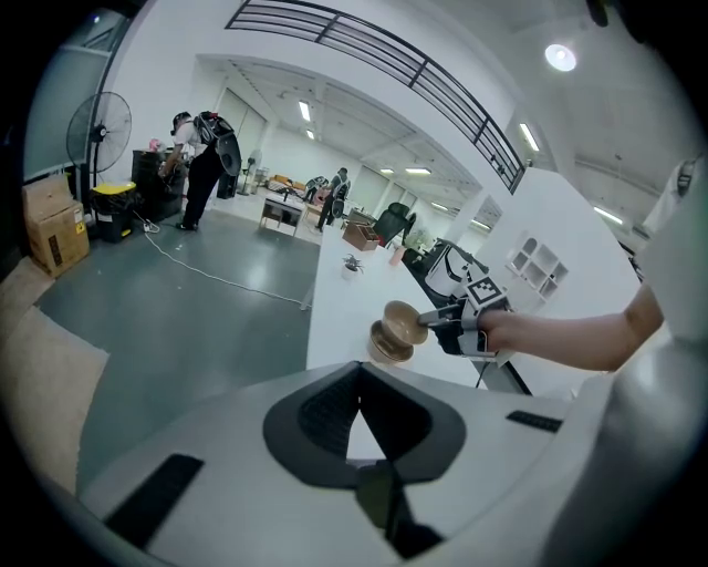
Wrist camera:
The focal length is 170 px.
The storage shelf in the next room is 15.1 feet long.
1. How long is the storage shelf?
15.1 feet
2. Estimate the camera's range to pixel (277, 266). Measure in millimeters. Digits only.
1783
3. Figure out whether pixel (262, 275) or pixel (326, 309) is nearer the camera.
pixel (326, 309)
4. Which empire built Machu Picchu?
The Inca Empire built Machu Picchu.
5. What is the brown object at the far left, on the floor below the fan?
A cardboard box
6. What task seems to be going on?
Someone seems to be stacking or unstacking bowls on a white table with a gripper.
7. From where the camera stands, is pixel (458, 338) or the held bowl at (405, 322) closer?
pixel (458, 338)
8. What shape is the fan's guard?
The fan's guard is round.
